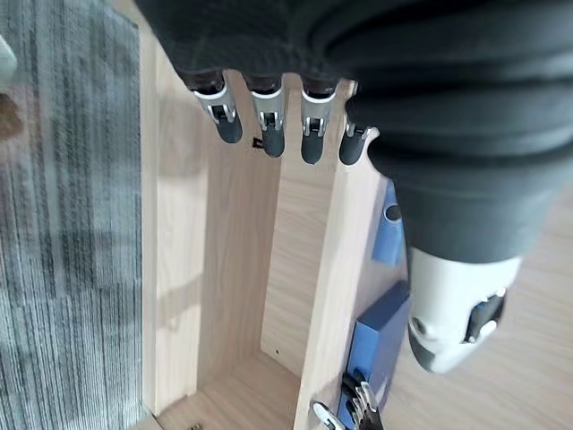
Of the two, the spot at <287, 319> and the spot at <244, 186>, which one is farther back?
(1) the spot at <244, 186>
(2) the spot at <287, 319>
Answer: 2
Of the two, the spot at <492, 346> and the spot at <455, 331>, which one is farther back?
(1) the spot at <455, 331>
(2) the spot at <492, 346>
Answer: 2
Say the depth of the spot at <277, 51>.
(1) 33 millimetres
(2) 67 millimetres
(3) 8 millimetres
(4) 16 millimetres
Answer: 2
